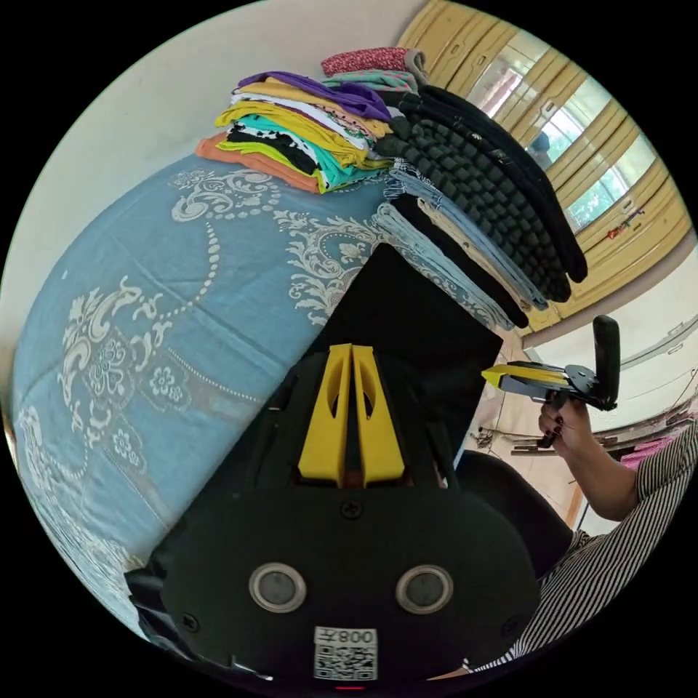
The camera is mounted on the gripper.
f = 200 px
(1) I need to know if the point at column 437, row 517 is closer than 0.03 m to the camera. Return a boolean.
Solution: False
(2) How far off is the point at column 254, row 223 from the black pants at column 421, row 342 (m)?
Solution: About 0.425 m.
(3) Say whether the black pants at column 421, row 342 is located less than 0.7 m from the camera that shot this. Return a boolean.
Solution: True
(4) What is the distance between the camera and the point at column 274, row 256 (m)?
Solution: About 0.341 m.
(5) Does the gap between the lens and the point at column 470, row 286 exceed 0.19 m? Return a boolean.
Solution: True
